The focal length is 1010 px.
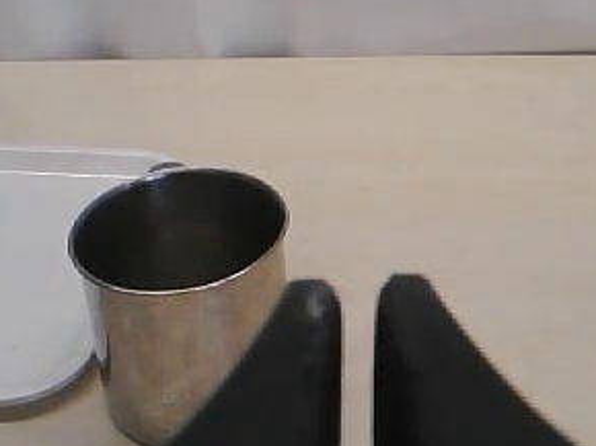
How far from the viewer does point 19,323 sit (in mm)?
471

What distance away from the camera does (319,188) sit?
55.9 cm

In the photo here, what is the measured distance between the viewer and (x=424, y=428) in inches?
3.28

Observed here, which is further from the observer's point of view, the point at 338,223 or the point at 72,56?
the point at 72,56

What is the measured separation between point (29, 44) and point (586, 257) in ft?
1.408

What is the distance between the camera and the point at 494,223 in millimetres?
523

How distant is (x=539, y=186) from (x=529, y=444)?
48.7 centimetres

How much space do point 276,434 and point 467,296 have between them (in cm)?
39.9

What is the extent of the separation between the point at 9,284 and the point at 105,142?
14.4 cm

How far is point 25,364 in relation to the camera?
0.447m

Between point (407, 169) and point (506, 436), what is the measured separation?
0.495 m

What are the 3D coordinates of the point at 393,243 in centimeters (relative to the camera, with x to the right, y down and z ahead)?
(4.8, 1.0, 51.1)

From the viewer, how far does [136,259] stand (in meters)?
0.424

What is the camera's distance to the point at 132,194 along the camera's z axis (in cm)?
41.5

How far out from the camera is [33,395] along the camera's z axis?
0.421m

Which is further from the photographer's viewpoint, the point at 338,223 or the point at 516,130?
the point at 516,130

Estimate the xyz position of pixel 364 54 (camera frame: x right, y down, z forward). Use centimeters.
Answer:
(4.8, -12.0, 71.2)

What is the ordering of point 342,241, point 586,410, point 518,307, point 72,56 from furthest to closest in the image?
point 72,56 > point 342,241 > point 518,307 > point 586,410

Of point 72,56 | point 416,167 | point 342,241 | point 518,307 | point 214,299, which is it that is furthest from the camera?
point 72,56

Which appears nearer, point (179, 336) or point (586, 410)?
point (179, 336)

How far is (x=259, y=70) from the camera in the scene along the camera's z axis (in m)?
0.698

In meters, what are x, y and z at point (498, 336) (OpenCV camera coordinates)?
(0.088, 0.049, 0.449)

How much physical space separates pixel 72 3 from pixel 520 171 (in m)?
0.337
